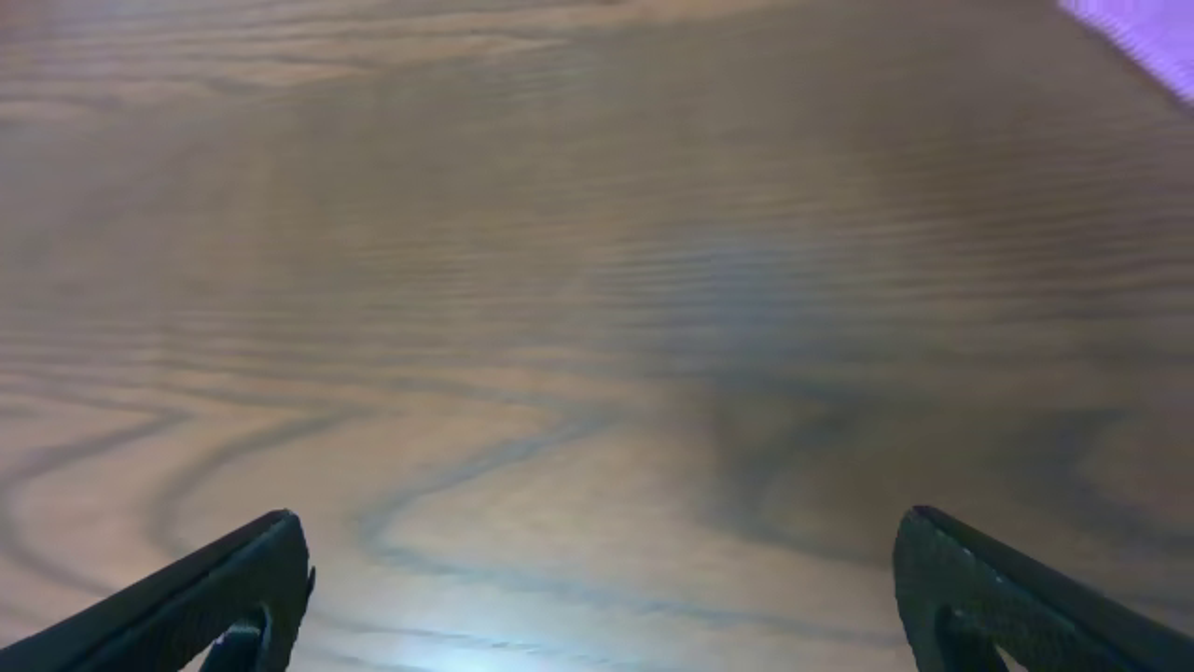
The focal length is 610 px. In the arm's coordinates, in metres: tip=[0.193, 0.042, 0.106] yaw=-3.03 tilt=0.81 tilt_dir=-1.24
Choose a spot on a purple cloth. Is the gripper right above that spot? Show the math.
Purple cloth: pixel (1140, 34)
Where the gripper would land: (671, 559)
Error right in the image ≈ 0.182 m
Error up in the image ≈ 0.185 m
Image right, in the arm's axes = (cos(yaw), sin(yaw)) = (cos(-3.03), sin(-3.03)) = (-0.994, -0.111)
Image up, in the arm's axes = (-sin(yaw), cos(yaw)) = (0.111, -0.994)
Move = error right · image right + error up · image up = 0.182 · (-0.994, -0.111) + 0.185 · (0.111, -0.994) = (-0.160, -0.204) m
New position = tip + move = (0.193, 0.042) + (-0.160, -0.204) = (0.033, -0.162) m
Distance to move = √((-0.160)² + (-0.204)²) = 0.259 m
Lined up (within 0.02 m)? 0.259 ≥ 0.02, so no
